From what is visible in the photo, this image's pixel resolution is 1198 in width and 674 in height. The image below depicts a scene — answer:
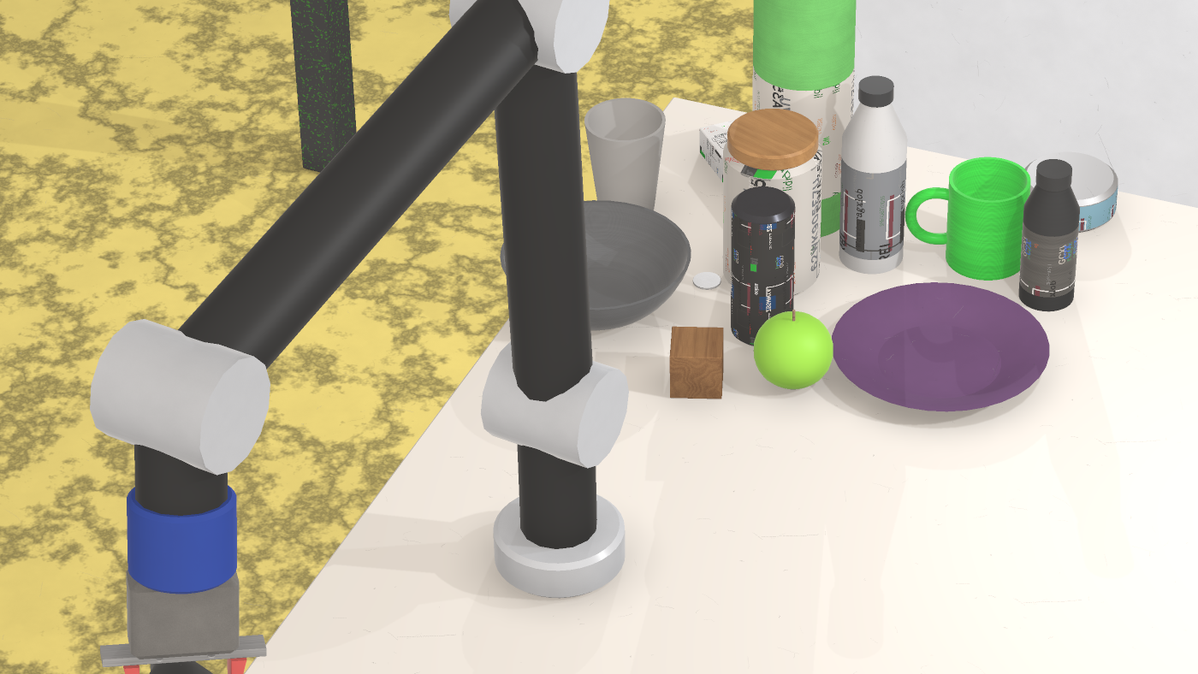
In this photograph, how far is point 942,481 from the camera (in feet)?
9.880

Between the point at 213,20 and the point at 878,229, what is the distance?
2.086 metres

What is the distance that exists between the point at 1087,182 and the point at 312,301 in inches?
42.00

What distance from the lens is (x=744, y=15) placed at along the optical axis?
16.767 feet

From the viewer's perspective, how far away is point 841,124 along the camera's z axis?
3.236m

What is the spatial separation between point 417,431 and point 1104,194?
51.07 inches

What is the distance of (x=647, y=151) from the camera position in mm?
3269

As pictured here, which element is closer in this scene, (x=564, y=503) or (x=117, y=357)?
(x=117, y=357)

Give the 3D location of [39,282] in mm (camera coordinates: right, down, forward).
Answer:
(-694, -67, 4629)

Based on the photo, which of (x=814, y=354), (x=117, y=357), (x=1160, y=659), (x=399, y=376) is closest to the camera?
(x=117, y=357)

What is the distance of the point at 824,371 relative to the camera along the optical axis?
309.4 centimetres

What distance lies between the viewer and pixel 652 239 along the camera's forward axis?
3238mm

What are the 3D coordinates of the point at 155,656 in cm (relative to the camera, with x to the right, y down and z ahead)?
(-29.0, 20.9, 243.6)

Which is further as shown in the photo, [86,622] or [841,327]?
[86,622]

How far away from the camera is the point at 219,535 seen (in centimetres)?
239.7

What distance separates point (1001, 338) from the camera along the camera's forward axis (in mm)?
3153

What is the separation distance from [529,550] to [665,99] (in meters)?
2.108
